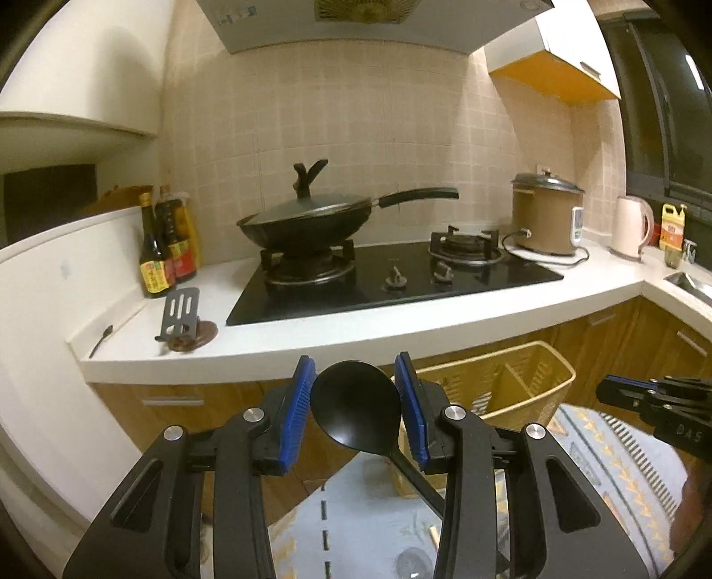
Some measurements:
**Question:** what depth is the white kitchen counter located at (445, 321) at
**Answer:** It's 40.0 cm away.

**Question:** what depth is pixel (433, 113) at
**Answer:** It's 79.0 cm away.

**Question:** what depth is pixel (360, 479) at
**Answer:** It's 28.2 cm away.

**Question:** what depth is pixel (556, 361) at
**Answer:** It's 23.1 cm away.

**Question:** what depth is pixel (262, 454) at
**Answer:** It's 6.4 cm away.

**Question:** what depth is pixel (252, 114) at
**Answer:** It's 70.8 cm away.

